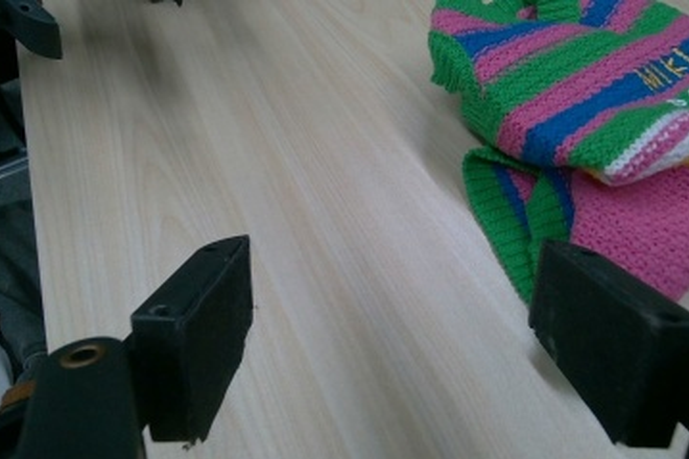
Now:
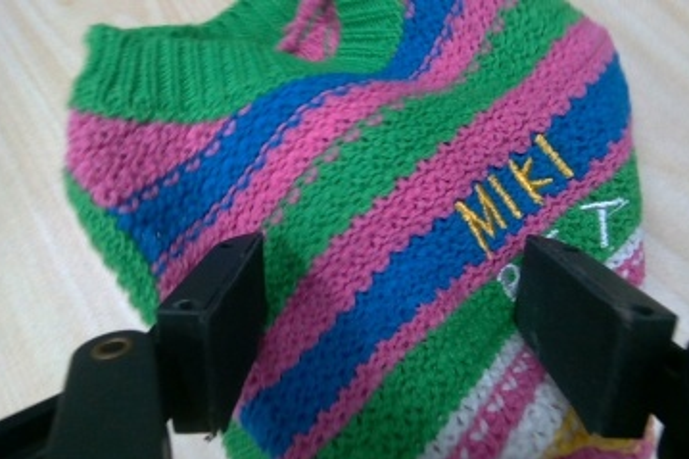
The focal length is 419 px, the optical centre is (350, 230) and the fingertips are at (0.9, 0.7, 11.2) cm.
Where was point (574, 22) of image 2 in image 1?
[682, 15]
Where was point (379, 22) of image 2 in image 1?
[565, 9]
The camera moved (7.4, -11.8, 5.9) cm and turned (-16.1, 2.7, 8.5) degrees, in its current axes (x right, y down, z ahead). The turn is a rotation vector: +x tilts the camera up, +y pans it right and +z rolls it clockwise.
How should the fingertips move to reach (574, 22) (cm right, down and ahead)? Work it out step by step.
Match in image 1: (682, 15)
Lens distortion: small
Corrected for the turn = (682, 15) rotated by (16.1, -2.7, -8.5) degrees = (673, -211)
Disparity in y = -211 - 22 = -233 px
Pixels from centre = -211 - 230 = -441 px
Depth = (focal length · move down - pixels from centre · move ahead) / disparity = (419 · (-11.8) - (-441) · 5.9) / (-233) = (-4944.2 - (-2601.9)) / (-233) = -2342.3 / (-233) = 10.1 cm
Right of the camera = (x - centre x) · depth / focal length = (574 - 350) · 10.1 / 419 = 5.4 cm
Down from the camera = (y - centre y) · depth / focal length = (22 - 230) · 10.1 / 419 = -5.0 cm
Offset = (right, down, depth) - fingertips = (5.4, -5.0, 10.1) - (0.9, 0.7, 11.2) = (4.5, -5.7, -1.1) cm
Between the fingers? no
